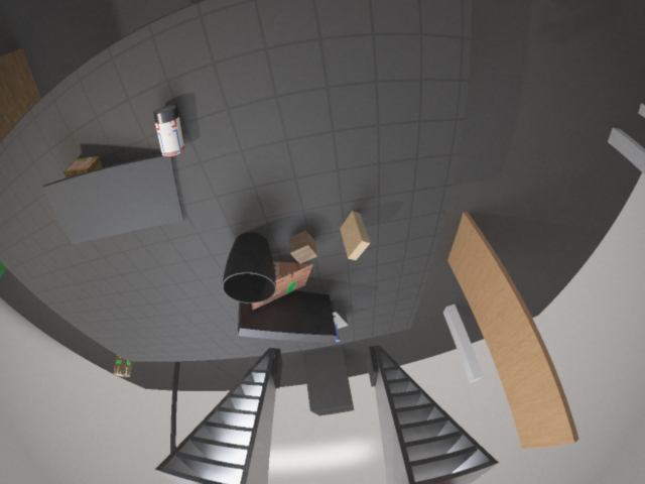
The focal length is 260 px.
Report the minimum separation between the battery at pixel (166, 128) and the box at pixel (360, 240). 23.2 cm
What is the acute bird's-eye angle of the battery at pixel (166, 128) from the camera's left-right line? 85 deg
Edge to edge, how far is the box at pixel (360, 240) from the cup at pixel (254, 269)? 9.9 cm
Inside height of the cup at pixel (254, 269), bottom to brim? 7.7 cm
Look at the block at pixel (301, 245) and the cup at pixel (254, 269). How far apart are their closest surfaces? 2.6 cm
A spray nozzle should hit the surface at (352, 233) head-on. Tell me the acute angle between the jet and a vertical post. 90 deg
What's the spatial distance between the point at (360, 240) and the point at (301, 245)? 8.4 cm
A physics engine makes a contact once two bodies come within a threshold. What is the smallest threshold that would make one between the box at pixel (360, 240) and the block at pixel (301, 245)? 4.3 cm
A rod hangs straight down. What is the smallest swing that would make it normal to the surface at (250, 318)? 90 deg
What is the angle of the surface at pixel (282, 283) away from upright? 59 deg
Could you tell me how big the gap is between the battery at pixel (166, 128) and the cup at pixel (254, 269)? 14.7 cm
